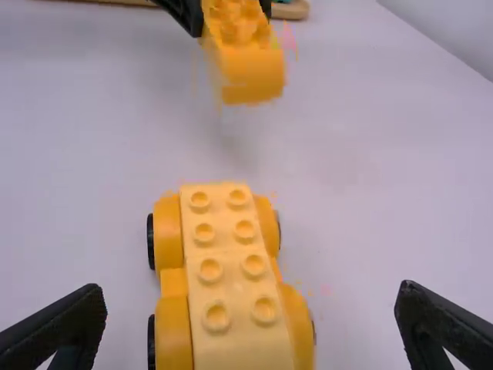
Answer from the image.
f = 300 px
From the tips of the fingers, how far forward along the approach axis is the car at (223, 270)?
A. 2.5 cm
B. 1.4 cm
B. 1.4 cm
